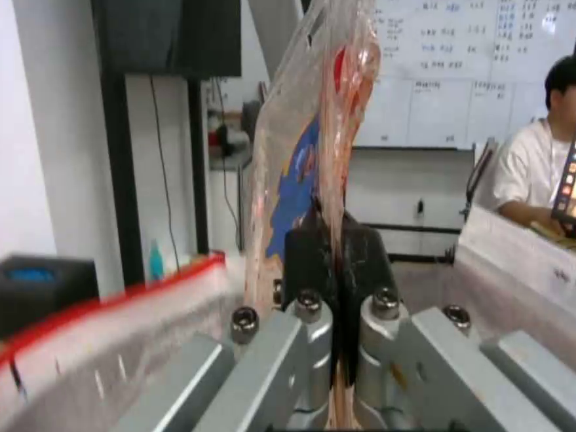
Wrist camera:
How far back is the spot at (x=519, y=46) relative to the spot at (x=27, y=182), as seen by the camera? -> 1.72 m.
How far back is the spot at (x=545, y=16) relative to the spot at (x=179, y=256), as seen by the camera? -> 1.03 m.
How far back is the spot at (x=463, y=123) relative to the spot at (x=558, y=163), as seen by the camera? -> 0.93 m.
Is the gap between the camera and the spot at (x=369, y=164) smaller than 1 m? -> No.
